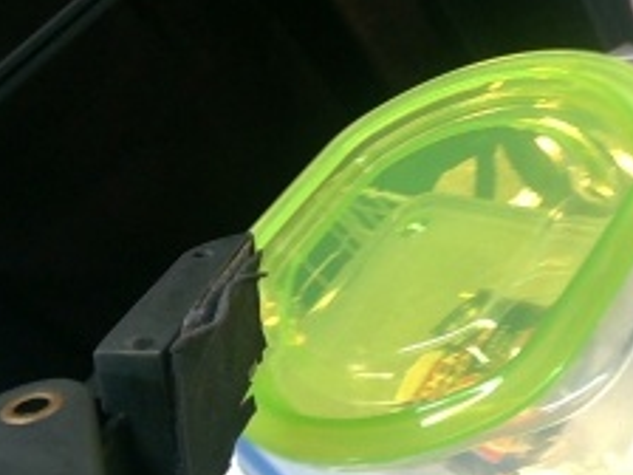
Which one is less deep in the scene, pixel (89, 236) or pixel (422, 40)? Reply in plain English.
Closer: pixel (89, 236)
How far does the camera sit from pixel (190, 9)? Reply in plain English.
Somewhere near 3.9 feet.
I'm trying to figure out if pixel (179, 7) or pixel (495, 7) is closer to the camera. Which? Reply in plain English.
Pixel (179, 7) is nearer.
What is the distance between pixel (230, 66) and pixel (190, 9), measured point to point? Reply in plain English.
Roughly 0.4 feet in a straight line.
So how far away from us is pixel (425, 35) in this picture? Reply in plain English.
Depth: 4.6 feet.
So how far away from us is pixel (230, 66) in this picture? Reply in plain English.
Approximately 4.0 feet.
